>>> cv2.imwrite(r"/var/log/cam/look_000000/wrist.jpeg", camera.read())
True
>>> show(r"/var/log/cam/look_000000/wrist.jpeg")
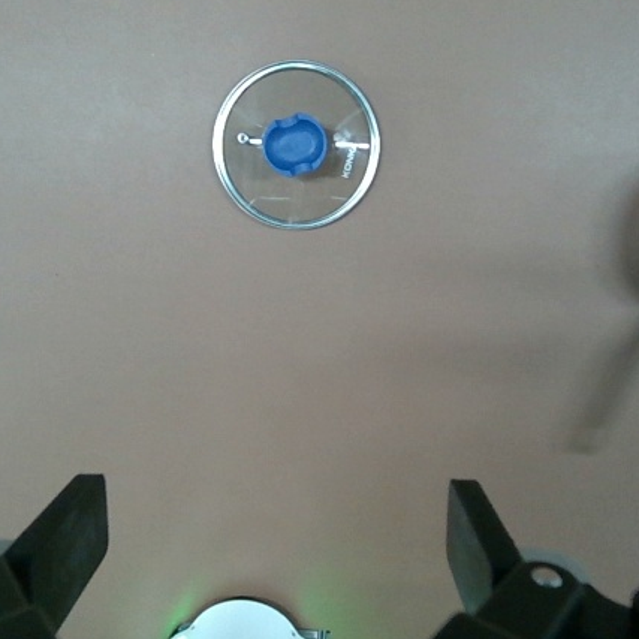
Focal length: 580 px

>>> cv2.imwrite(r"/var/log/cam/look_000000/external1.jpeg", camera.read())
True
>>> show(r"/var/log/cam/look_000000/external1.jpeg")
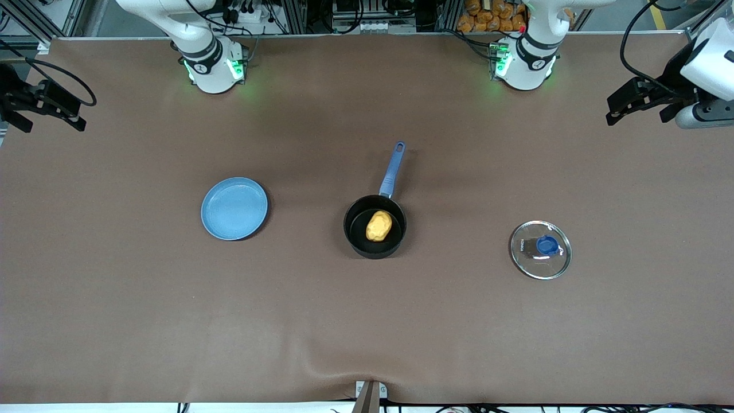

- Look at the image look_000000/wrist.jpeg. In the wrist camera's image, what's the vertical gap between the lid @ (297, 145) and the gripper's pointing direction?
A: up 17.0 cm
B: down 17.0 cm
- A
